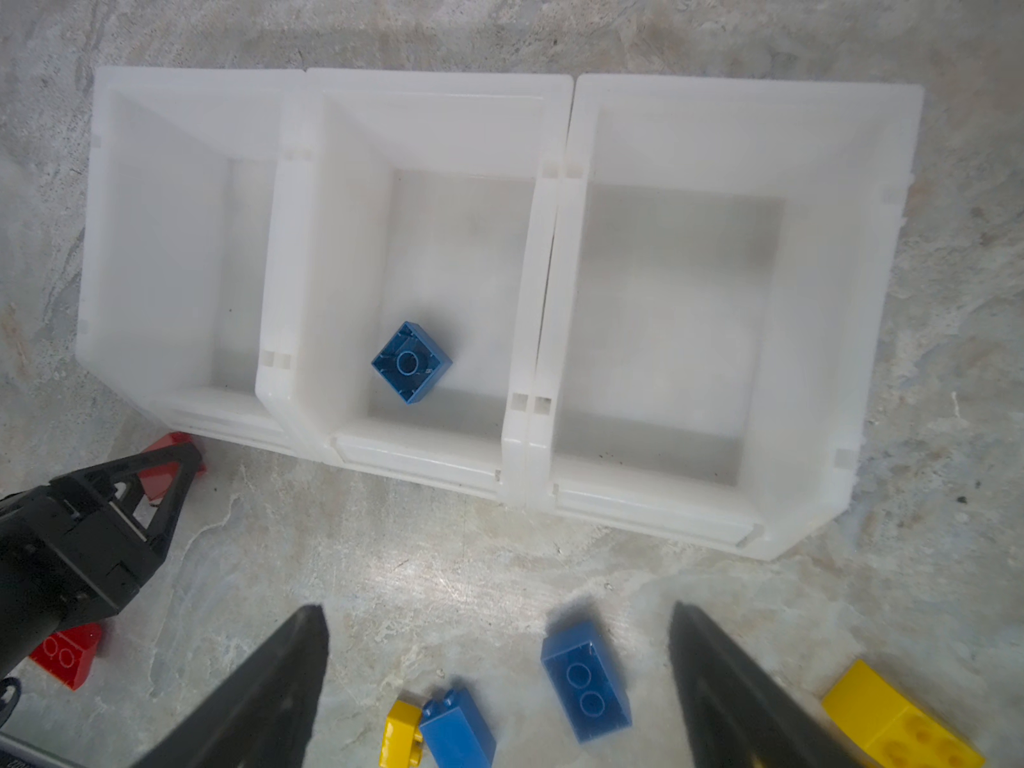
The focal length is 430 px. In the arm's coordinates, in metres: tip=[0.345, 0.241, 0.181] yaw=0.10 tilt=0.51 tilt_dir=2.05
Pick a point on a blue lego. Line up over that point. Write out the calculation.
Blue lego: pixel (575, 657)
Going straight down, the gripper lands at: (546, 497)
Offset right in the picture ≈ 0.012 m
Offset up in the picture ≈ -0.090 m
Picture right, in the arm's axes = (cos(yaw), sin(yaw)) = (cos(0.10), sin(0.10)) = (0.995, 0.100)
Picture up, in the arm's axes = (-sin(yaw), cos(yaw)) = (-0.100, 0.995)
Move = offset right * picture right + offset up * picture up = 0.012 * (0.995, 0.100) + (-0.090) * (-0.100, 0.995) = (0.021, -0.088) m
Goal = tip + move = (0.345, 0.241) + (0.021, -0.088) = (0.366, 0.153) m
Distance to move = sqrt(0.021^2 + (-0.088)^2) = 0.090 m
Lined up to begin with (within 0.02 m)? 0.090 >= 0.02, so no
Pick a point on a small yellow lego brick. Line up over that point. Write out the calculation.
Small yellow lego brick: pixel (904, 740)
Going straight down, the gripper lands at: (546, 497)
Offset right in the picture ≈ 0.167 m
Offset up in the picture ≈ -0.108 m
Picture right, in the arm's axes = (cos(yaw), sin(yaw)) = (cos(0.10), sin(0.10)) = (0.995, 0.100)
Picture up, in the arm's axes = (-sin(yaw), cos(yaw)) = (-0.100, 0.995)
Move = offset right * picture right + offset up * picture up = 0.167 * (0.995, 0.100) + (-0.108) * (-0.100, 0.995) = (0.177, -0.091) m
Goal = tip + move = (0.345, 0.241) + (0.177, -0.091) = (0.522, 0.150) m
Distance to move = sqrt(0.177^2 + (-0.091)^2) = 0.199 m
Lined up to begin with (within 0.02 m)? 0.199 >= 0.02, so no
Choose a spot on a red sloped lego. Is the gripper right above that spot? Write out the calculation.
Red sloped lego: pixel (63, 654)
Going straight down, the gripper lands at: (546, 497)
Offset right in the picture ≈ -0.356 m
Offset up in the picture ≈ -0.130 m
Picture right, in the arm's axes = (cos(yaw), sin(yaw)) = (cos(0.10), sin(0.10)) = (0.995, 0.100)
Picture up, in the arm's axes = (-sin(yaw), cos(yaw)) = (-0.100, 0.995)
Move = offset right * picture right + offset up * picture up = -0.356 * (0.995, 0.100) + (-0.130) * (-0.100, 0.995) = (-0.341, -0.165) m
Goal = tip + move = (0.345, 0.241) + (-0.341, -0.165) = (0.004, 0.076) m
Distance to move = sqrt((-0.341)^2 + (-0.165)^2) = 0.379 m
Lined up (within 0.02 m)? 0.379 >= 0.02, so no
